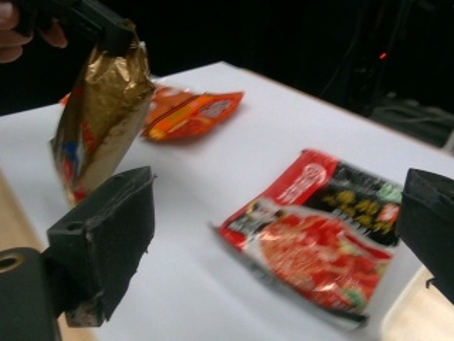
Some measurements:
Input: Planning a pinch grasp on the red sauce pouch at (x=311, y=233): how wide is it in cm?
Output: Just about 13.9cm.
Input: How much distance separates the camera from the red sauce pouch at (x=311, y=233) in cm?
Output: Somewhere near 27.6cm.
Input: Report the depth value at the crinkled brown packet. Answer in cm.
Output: Its depth is about 24.8cm.
